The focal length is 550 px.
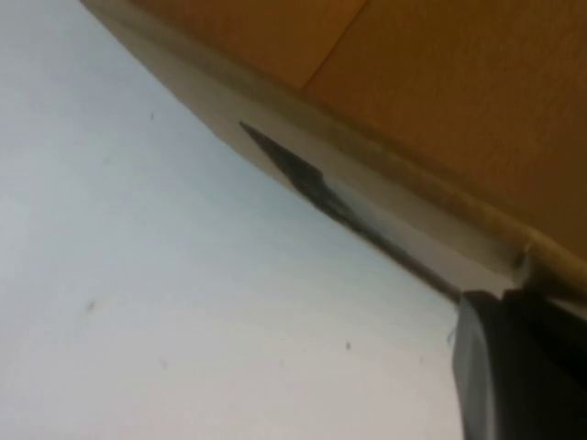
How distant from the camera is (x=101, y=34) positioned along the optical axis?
1.700 feet

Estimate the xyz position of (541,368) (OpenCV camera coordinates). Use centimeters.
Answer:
(3.2, 1.8, 7.0)

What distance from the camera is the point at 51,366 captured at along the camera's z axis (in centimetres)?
42.1

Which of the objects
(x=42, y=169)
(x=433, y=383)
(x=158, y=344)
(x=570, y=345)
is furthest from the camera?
(x=42, y=169)

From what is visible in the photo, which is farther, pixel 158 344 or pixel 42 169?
pixel 42 169

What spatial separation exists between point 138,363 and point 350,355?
154 millimetres

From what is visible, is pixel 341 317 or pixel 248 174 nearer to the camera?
pixel 341 317

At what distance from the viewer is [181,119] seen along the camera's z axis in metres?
0.464

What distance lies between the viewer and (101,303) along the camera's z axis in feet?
1.402

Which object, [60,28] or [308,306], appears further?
[60,28]

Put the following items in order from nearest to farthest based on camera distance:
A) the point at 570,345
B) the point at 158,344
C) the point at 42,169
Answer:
the point at 570,345 < the point at 158,344 < the point at 42,169

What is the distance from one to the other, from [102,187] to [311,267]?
194 mm

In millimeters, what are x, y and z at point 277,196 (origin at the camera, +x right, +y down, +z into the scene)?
(-7, -23, 420)

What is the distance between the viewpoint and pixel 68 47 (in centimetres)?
52.3

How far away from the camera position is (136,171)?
0.459 metres

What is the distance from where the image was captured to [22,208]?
1.563 feet

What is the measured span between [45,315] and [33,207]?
0.097 metres

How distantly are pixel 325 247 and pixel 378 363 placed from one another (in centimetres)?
8.8

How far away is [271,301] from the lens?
1.291 ft

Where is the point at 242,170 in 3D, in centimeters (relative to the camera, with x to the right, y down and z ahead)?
(-3.4, -4.4, 43.5)

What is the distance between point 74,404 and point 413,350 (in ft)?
0.804

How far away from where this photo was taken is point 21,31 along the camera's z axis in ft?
1.788

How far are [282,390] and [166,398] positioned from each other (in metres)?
0.084
